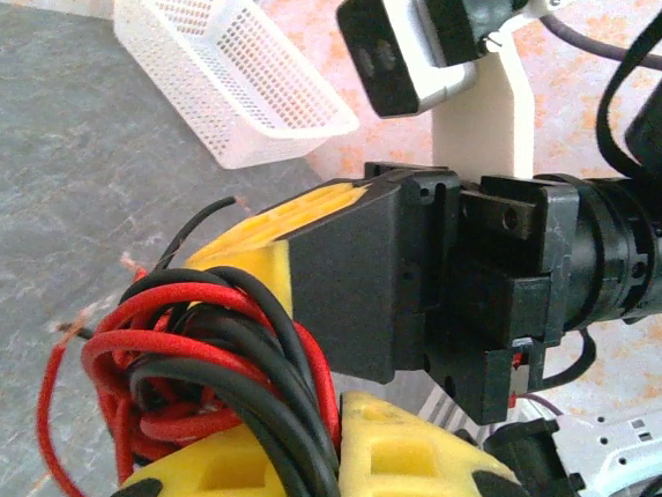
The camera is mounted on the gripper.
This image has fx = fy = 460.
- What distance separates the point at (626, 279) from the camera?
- Its depth is about 0.15 metres.
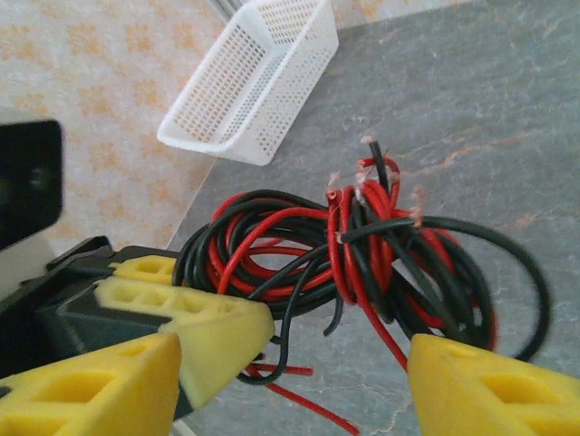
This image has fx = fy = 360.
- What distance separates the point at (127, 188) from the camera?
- Its depth is about 0.68 metres.
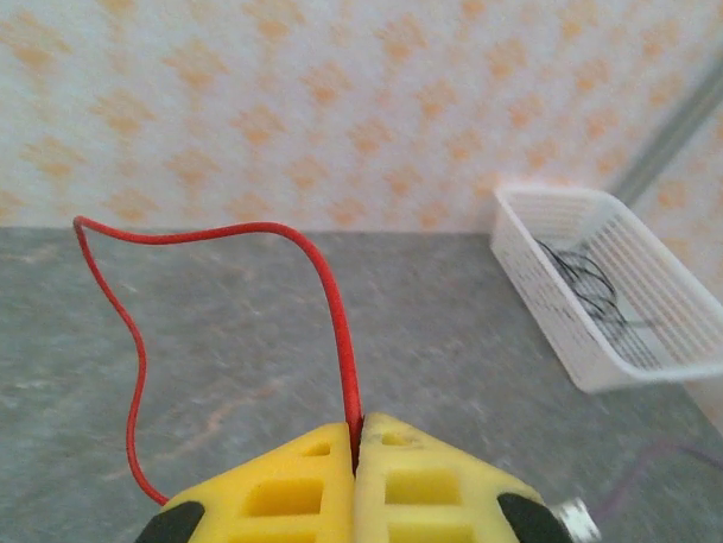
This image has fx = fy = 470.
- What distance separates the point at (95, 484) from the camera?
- Its depth is about 0.39 metres.
